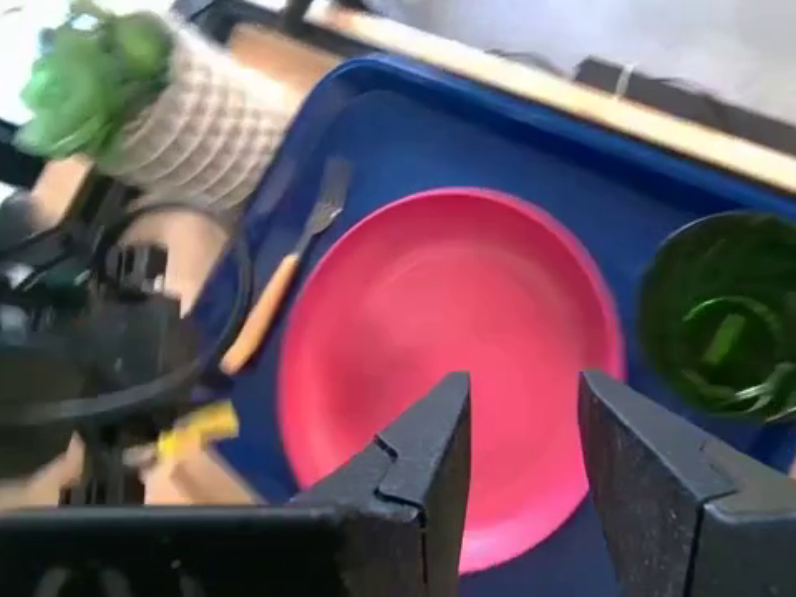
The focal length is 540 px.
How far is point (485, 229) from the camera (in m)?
0.376
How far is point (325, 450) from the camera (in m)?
0.394
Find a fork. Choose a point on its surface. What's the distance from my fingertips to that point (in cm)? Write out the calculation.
Where the fingertips would meet: at (532, 392), depth ≈ 10.9 cm
Fork: at (327, 208), depth ≈ 46.4 cm
Forward = object depth - fingertip depth = 46.4 - 10.9 = 35.5 cm
Right of the fingertips ≈ -14.1 cm
Down from the fingertips ≈ -9.8 cm
Straight-line distance = √(forward² + right² + down²) = √(35.5² + (-14.1)² + (-9.8)²) = 39.4 cm
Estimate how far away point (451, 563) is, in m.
0.079
